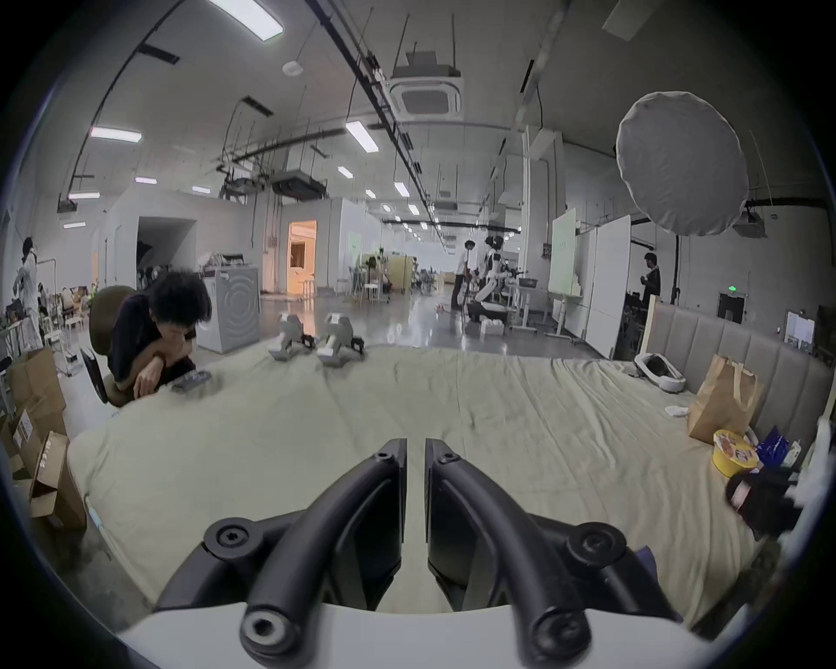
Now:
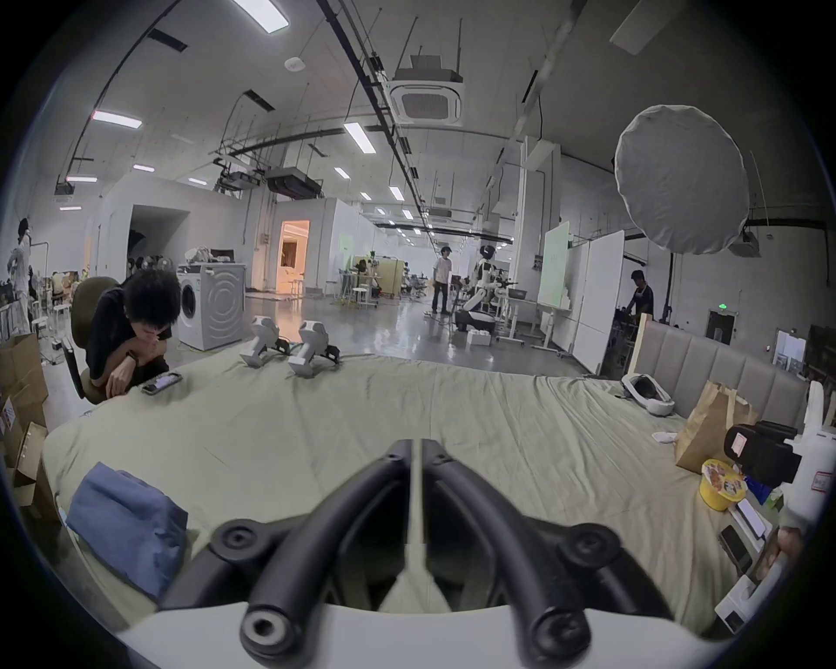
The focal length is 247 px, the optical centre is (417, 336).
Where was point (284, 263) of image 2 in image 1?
[293, 264]
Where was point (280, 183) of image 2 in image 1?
[284, 186]
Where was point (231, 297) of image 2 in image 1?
[247, 299]
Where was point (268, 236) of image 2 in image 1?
[277, 239]
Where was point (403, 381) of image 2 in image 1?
[428, 367]
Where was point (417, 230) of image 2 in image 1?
[424, 225]
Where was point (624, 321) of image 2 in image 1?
[635, 306]
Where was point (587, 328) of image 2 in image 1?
[599, 313]
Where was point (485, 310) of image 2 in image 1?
[496, 300]
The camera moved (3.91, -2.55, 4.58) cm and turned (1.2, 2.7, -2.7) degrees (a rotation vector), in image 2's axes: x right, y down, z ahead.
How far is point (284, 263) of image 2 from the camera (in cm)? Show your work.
In image 1: (293, 264)
Lens distortion: too large to triangulate
Depth ≈ 668.9 cm
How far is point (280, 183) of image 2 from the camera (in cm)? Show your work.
In image 1: (284, 186)
Lens distortion: too large to triangulate
Depth ≈ 512.8 cm
